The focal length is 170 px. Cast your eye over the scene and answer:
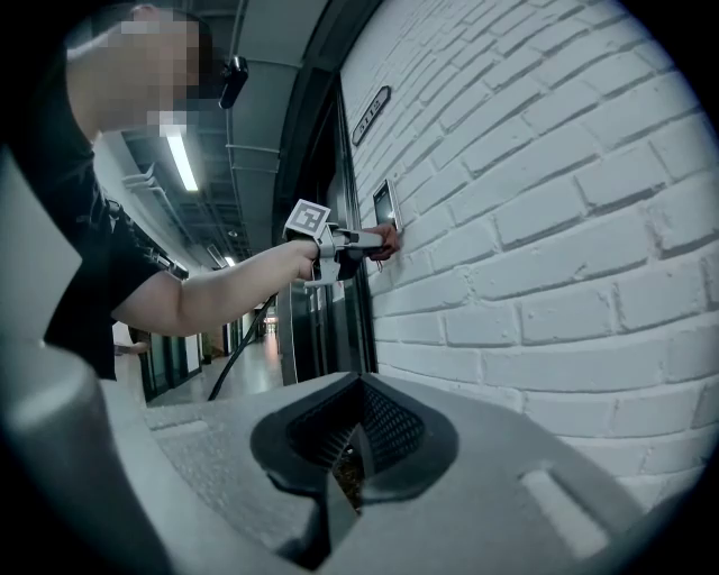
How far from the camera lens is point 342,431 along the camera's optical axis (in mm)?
85

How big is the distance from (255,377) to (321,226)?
3.907 m

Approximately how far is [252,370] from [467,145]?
4.272m

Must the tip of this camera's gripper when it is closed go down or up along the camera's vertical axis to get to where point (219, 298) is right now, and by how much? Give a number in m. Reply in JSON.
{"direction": "up", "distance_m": 0.034}

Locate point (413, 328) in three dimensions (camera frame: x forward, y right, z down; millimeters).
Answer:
(343, 112, 90)

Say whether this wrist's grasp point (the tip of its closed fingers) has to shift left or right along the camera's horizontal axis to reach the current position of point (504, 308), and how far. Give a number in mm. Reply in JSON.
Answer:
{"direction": "right", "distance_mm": 203}

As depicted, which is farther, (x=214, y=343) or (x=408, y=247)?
(x=214, y=343)

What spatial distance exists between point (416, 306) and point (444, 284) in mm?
79

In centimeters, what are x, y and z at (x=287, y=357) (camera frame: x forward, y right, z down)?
(216.2, -103.2, 100.4)

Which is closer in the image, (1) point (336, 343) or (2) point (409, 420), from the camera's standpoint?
(2) point (409, 420)

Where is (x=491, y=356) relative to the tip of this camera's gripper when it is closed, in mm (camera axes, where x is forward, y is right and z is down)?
(94, 196, 49)

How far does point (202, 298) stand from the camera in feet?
0.691

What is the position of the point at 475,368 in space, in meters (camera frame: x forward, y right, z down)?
(0.219, 0.179, 0.129)

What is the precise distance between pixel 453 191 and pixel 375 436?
0.345 metres

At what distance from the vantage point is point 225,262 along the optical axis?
4262 millimetres

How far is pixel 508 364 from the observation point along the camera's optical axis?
17.7 cm

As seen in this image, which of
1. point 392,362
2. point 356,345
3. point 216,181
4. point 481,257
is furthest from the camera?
point 216,181

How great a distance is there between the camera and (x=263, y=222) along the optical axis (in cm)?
287.5

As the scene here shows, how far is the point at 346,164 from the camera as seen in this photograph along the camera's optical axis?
1.981ft

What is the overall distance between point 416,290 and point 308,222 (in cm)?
24.7

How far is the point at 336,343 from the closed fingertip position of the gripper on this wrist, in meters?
1.281

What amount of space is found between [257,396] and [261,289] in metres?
0.224

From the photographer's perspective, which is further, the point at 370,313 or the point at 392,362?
the point at 370,313

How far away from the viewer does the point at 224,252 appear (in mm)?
3987

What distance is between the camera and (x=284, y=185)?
2.404 metres

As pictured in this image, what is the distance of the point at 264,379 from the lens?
2.905 metres

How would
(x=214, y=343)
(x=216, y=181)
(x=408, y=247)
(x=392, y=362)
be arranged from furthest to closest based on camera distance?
(x=214, y=343) → (x=216, y=181) → (x=392, y=362) → (x=408, y=247)
